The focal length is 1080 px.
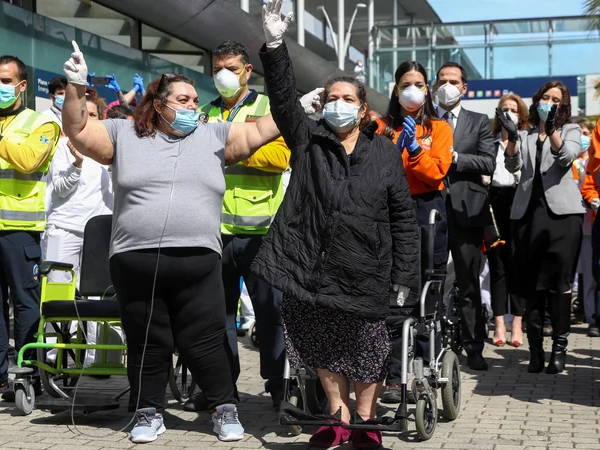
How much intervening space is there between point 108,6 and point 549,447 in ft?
32.9

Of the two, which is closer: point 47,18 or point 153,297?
point 153,297

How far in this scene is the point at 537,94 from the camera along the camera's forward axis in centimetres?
833

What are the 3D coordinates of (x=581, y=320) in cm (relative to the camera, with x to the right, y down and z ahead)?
(327, 111, 1241)

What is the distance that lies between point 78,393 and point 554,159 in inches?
158

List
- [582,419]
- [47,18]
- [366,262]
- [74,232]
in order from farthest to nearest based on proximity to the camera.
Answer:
[47,18], [74,232], [582,419], [366,262]

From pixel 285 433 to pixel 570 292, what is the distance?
3277 millimetres

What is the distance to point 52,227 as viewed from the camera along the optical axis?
27.5 ft

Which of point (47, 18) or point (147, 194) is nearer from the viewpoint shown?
point (147, 194)

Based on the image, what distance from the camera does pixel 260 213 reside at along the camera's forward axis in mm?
6586

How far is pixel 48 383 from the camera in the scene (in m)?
6.66

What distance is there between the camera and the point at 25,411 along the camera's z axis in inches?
257

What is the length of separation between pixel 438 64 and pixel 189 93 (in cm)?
2551

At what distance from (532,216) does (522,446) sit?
10.3 feet

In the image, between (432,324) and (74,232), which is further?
(74,232)

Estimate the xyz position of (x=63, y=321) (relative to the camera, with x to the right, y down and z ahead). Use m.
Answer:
(-1.48, 0.60, 6.75)

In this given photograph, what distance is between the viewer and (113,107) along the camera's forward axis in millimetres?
8929

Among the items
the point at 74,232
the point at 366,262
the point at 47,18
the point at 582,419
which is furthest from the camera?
the point at 47,18

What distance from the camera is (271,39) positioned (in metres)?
5.50

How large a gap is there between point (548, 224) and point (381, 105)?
16414 mm

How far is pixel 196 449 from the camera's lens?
5.60 metres

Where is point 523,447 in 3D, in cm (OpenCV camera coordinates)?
(117, 117, 562)

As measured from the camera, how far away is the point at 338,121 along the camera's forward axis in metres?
5.67
